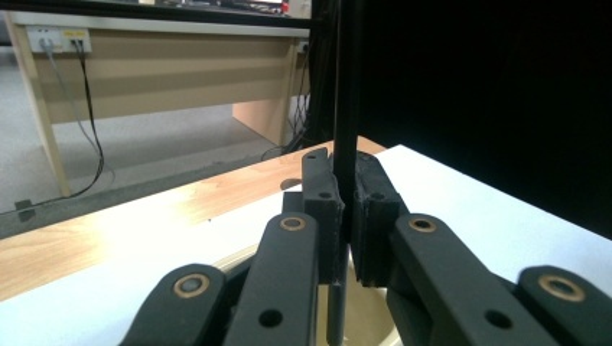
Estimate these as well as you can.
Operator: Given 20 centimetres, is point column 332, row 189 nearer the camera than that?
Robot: yep
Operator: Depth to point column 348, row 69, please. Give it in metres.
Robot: 0.082
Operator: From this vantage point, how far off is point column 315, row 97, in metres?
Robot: 1.478
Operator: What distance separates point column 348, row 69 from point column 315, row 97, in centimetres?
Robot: 143.5
